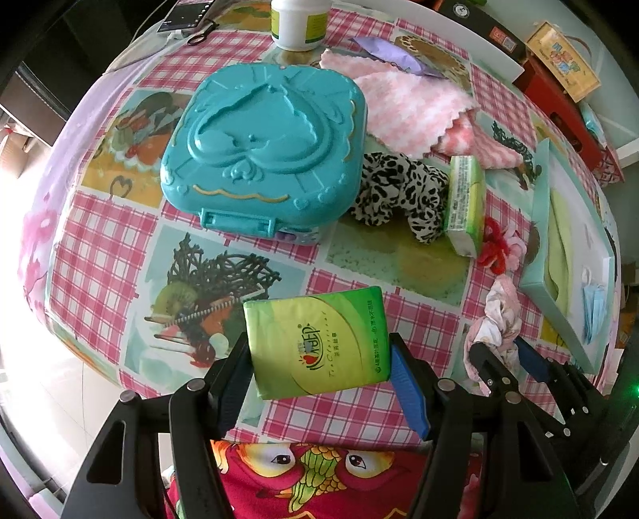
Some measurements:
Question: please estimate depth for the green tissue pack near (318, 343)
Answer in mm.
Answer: About 101 millimeters

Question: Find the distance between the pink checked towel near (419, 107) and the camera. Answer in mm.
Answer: About 161 millimeters

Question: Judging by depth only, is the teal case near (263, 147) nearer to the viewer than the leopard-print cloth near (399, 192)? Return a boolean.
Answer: True

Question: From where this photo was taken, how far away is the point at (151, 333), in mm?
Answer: About 142 millimeters

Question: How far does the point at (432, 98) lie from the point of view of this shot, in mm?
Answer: About 154 millimeters

